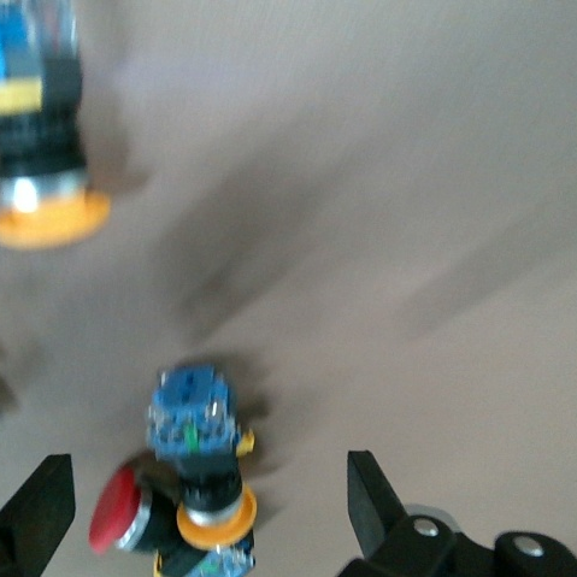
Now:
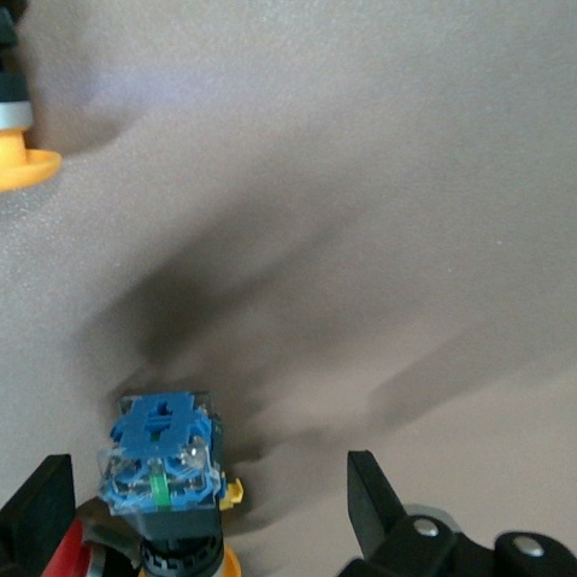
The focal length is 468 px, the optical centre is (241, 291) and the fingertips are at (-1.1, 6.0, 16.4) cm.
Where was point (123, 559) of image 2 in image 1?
[166, 500]
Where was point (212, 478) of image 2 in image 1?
[228, 429]
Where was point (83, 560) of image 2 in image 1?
[136, 498]
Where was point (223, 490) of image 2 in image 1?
[238, 439]
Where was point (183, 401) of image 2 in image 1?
[205, 372]
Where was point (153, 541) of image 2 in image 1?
[188, 476]
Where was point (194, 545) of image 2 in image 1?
[219, 478]
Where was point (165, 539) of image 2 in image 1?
[197, 474]
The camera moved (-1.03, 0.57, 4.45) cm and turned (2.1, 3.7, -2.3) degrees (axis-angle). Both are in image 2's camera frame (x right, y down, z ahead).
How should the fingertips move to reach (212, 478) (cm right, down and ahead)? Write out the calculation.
Match in image 1: (228, 429)
Lens distortion: small
Corrected for the turn = (228, 429) rotated by (-2.1, -3.7, 2.3) degrees = (191, 447)
Disparity in y = 447 - 478 = -31 px
Pixels from centre = 447 - 291 = 156 px
Depth = (focal length * move down - pixels from centre * move ahead) / disparity = (468 * 0.57 - 156 * 4.45) / (-31) = (266.76 - 694.2) / (-31) = -427.44 / (-31) = 13.8 cm
Right of the camera = (x - centre x) * depth / focal length = (212 - 241) * 13.8 / 468 = -0.9 cm
Down from the camera = (y - centre y) * depth / focal length = (478 - 291) * 13.8 / 468 = 5.5 cm
Offset = (right, down, depth) - fingertips = (-0.9, 5.5, 13.8) - (-1.1, 6.0, 16.4) = (0.2, -0.5, -2.6) cm
Is that point where the fingertips would close? maybe
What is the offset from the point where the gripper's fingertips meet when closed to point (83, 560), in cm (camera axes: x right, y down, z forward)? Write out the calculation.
Match in image 1: (136, 498)
Lens distortion: small
Corrected for the turn = (136, 498) rotated by (-2.1, -3.7, 2.3) degrees = (93, 518)
Disparity in y = 518 - 560 = -42 px
Pixels from centre = 518 - 291 = 227 px
Depth = (focal length * move down - pixels from centre * move ahead) / disparity = (468 * 0.57 - 227 * 4.45) / (-42) = (266.76 - 1010.15) / (-42) = -743.39 / (-42) = 17.7 cm
Right of the camera = (x - centre x) * depth / focal length = (83 - 241) * 17.7 / 468 = -6.0 cm
Down from the camera = (y - centre y) * depth / focal length = (560 - 291) * 17.7 / 468 = 10.2 cm
Offset = (right, down, depth) - fingertips = (-6.0, 10.2, 17.7) - (-1.1, 6.0, 16.4) = (-4.9, 4.2, 1.3) cm
Is that point where the fingertips would close? no
